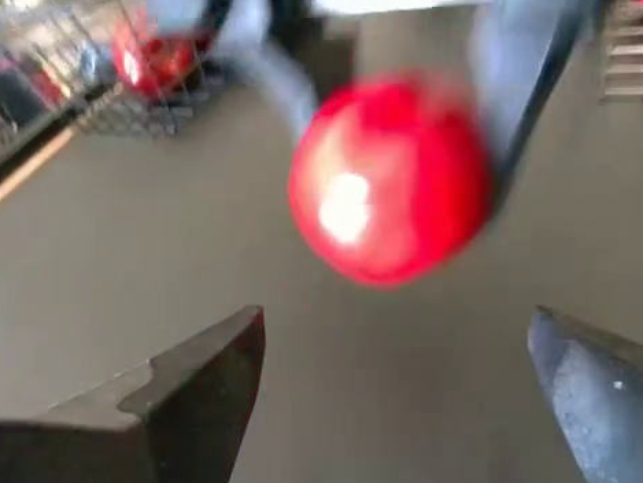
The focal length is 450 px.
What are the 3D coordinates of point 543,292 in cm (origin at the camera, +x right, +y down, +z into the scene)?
(10.7, 2.5, 20.4)

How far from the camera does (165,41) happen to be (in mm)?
450

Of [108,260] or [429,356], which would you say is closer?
[429,356]

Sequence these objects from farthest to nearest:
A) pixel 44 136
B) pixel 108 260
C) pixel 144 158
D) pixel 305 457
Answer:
pixel 44 136 → pixel 144 158 → pixel 108 260 → pixel 305 457

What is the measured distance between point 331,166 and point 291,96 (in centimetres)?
5.9

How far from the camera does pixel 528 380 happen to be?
0.586 ft

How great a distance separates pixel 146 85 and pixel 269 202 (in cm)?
23.1

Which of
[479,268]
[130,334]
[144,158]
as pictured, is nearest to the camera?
[479,268]

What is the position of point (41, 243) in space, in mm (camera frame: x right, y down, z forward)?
(-219, 2, 366)

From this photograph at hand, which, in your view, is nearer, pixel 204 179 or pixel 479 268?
pixel 479 268

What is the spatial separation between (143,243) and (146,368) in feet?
0.89

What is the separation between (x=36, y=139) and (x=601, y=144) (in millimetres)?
529

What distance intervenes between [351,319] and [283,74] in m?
0.12

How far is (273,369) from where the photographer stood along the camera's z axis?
221 millimetres

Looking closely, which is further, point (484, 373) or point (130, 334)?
point (130, 334)

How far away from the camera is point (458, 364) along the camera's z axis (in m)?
0.19

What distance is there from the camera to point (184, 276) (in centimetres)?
28.9

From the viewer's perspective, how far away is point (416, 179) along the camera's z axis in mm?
110

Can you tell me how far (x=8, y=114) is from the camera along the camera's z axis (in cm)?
293.5

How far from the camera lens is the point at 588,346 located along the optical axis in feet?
0.26

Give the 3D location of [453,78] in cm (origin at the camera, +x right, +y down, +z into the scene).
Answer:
(11.0, -13.5, 36.1)

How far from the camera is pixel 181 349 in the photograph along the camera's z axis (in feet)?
0.27

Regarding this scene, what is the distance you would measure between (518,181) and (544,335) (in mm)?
189
